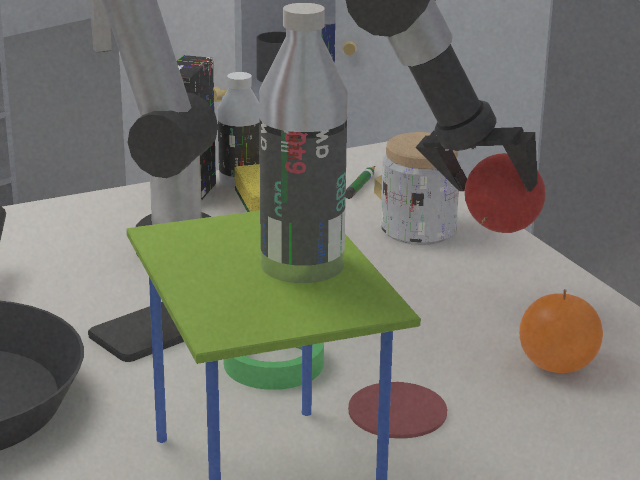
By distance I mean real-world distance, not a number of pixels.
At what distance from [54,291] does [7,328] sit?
0.425 ft

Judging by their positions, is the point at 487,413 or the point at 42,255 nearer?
the point at 487,413

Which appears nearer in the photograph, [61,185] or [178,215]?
[178,215]

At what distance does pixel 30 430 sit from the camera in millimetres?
1187

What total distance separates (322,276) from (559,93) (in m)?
3.28

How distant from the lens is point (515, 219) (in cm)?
135.9

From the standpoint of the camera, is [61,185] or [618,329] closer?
[618,329]

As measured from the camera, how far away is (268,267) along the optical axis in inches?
41.14

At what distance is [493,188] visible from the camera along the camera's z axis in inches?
53.19

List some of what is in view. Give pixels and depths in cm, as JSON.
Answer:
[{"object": "bottle", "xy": [303, 154], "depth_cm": 99.1}]

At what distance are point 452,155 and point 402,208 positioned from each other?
165 millimetres

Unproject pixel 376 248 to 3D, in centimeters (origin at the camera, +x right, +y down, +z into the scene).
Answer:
(6.5, 1.0, 155.7)

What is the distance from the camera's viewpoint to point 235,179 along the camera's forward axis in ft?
5.56

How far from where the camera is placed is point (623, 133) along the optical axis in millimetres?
3886

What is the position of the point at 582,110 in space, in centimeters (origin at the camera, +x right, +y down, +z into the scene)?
(78.7, -38.8, 406.0)

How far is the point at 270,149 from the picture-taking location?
1.00 metres

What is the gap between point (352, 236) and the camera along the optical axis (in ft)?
5.20

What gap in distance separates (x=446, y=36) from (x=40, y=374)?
0.50 metres
